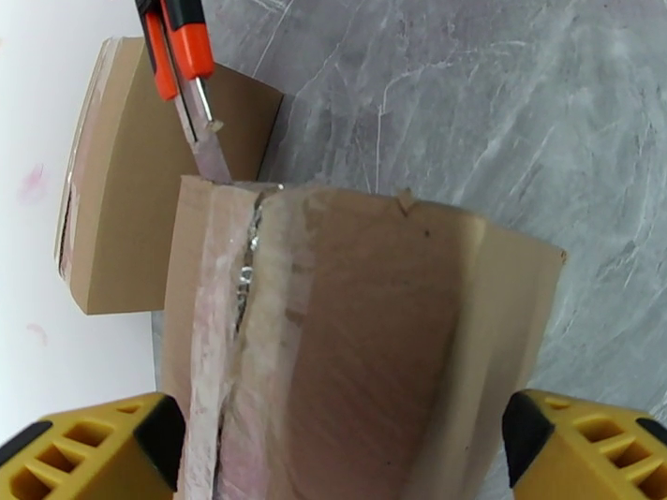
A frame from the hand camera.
**Question:** Where's the cardboard box located at [129, 158] relative to you, gripper frame, all three ways in cm?
**Answer:** Left by 17.1 cm, up by 0.5 cm, forward by 20.6 cm

